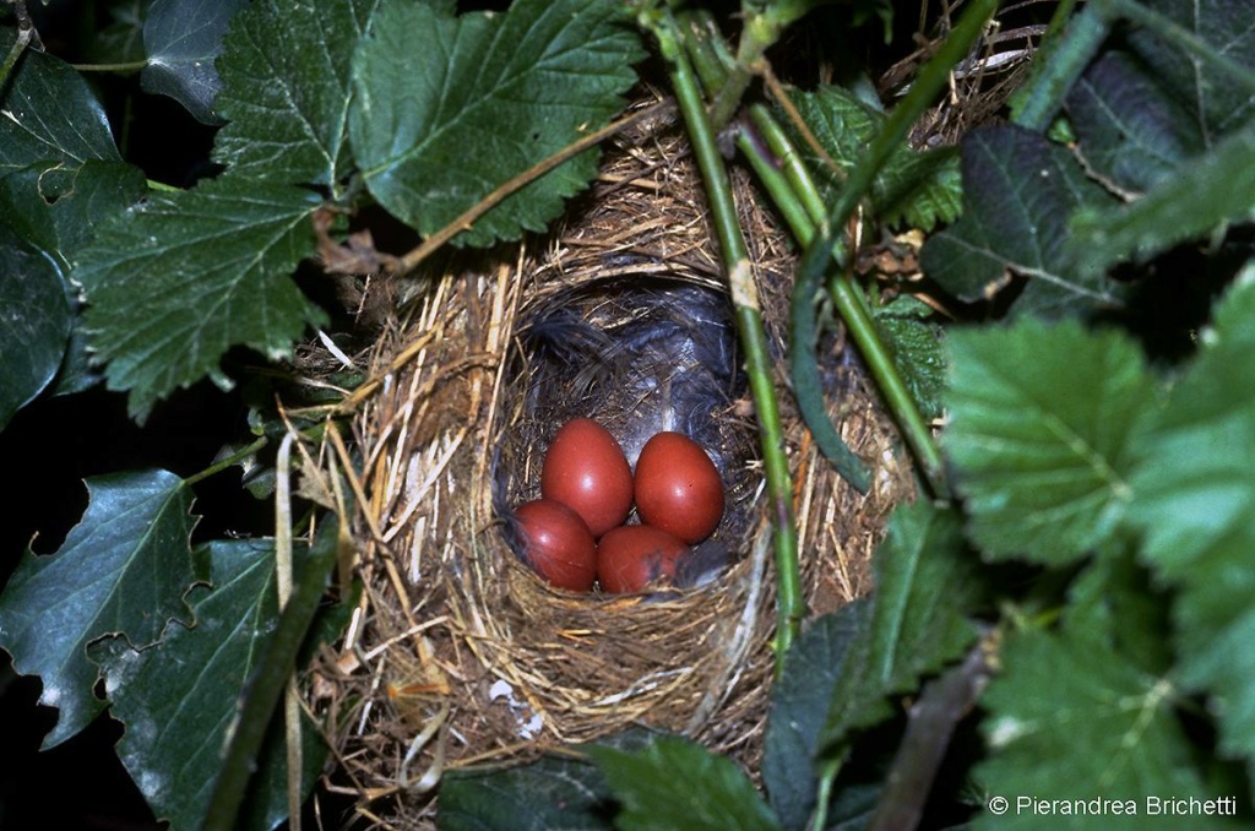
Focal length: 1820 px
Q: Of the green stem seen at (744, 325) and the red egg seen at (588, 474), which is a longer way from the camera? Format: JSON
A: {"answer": "red egg"}
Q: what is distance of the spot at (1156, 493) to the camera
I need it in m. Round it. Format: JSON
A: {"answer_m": 0.17}
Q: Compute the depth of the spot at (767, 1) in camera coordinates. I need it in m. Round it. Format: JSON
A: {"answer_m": 0.22}
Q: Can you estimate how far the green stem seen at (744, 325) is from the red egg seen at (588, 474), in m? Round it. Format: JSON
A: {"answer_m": 0.08}
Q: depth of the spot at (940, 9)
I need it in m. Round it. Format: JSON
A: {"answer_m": 0.25}
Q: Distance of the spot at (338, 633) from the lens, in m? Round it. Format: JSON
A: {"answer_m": 0.25}
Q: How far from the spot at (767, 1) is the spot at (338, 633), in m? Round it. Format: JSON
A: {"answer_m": 0.10}
